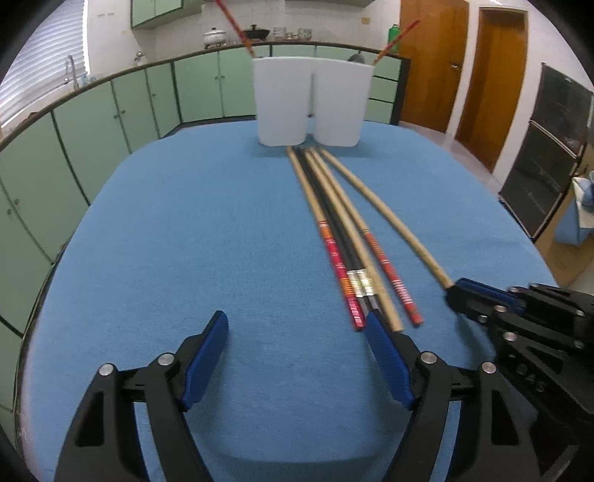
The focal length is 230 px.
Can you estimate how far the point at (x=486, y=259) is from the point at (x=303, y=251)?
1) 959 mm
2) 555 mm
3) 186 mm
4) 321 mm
3
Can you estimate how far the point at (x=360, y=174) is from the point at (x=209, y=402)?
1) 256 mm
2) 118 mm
1
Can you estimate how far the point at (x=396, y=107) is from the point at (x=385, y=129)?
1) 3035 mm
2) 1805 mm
2
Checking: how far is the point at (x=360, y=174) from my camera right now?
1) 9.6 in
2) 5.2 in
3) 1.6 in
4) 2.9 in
1
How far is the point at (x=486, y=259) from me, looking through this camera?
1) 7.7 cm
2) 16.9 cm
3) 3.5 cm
2
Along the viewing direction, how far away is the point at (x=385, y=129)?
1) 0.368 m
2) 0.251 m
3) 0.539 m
1
